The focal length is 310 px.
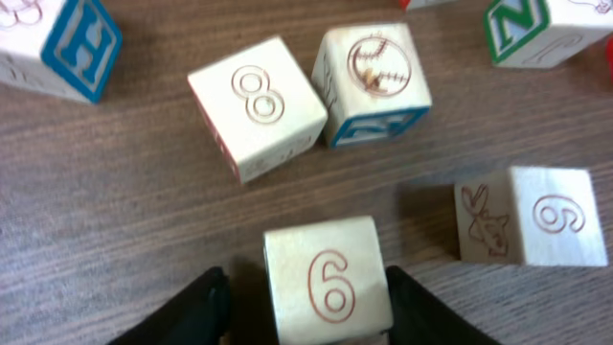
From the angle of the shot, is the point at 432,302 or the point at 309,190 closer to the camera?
the point at 432,302

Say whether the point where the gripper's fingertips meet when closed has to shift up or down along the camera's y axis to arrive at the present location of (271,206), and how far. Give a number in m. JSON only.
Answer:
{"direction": "up", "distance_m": 0.022}

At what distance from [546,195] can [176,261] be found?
0.122 m

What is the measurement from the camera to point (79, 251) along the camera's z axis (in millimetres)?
101

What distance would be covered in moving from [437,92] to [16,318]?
17.2cm

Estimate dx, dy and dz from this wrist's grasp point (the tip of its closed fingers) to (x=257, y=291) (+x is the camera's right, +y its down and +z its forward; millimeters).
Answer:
(-16, 7, 11)

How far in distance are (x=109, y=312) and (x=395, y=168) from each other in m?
0.112

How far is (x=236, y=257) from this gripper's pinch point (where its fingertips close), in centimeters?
2.7

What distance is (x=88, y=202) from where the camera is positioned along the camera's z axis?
10.5 cm

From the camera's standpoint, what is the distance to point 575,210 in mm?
96

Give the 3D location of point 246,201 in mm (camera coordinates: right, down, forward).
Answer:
(-22, 10, 113)

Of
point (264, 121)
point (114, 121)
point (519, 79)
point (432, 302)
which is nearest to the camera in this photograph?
point (432, 302)

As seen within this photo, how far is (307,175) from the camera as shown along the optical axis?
119 millimetres

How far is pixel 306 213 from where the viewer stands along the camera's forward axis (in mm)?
115

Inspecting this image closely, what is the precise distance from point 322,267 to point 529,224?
64 millimetres

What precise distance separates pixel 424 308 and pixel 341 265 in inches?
0.94

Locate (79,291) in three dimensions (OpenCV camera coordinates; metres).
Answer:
(-0.073, 0.038, 0.099)

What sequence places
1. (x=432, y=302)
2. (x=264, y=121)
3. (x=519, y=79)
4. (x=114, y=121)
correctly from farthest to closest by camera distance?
(x=519, y=79) → (x=114, y=121) → (x=264, y=121) → (x=432, y=302)

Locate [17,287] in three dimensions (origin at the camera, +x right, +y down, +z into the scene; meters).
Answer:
(-0.090, 0.036, 0.097)

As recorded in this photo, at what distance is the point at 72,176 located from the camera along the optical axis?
0.350 ft

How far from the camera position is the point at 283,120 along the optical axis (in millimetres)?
91

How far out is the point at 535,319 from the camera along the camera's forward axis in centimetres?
11.8

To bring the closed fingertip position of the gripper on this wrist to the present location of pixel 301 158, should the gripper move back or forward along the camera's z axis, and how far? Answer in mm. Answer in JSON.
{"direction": "forward", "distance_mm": 25}

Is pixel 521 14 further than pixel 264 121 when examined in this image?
Yes

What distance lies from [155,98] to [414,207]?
0.108 metres

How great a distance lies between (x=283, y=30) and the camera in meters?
0.132
